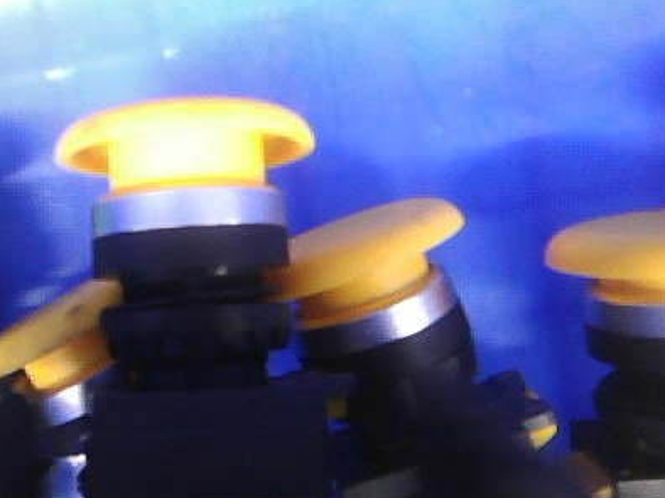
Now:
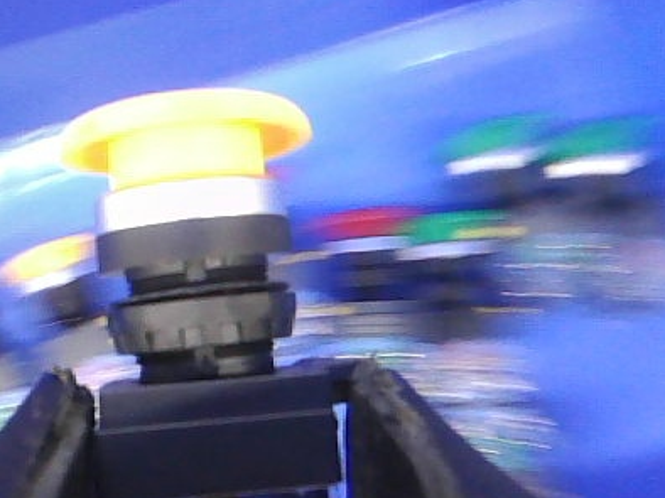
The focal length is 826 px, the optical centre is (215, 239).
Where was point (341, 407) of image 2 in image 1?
on the gripper
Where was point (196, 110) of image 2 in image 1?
moved
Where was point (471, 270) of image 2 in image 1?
out of view
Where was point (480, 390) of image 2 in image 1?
out of view
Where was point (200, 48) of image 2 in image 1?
out of view
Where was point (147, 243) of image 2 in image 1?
moved
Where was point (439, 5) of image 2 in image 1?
out of view
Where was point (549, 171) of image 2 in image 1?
out of view
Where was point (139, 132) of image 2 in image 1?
moved
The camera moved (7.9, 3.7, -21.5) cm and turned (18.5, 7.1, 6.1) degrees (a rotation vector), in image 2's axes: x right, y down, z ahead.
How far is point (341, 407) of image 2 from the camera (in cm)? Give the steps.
Same point in image 1: it moves with the camera, so can't triangulate
Estimated depth: about 11.1 cm
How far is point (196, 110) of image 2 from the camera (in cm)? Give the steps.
Same point in image 1: it moved, so can't triangulate
Estimated depth: about 10.0 cm
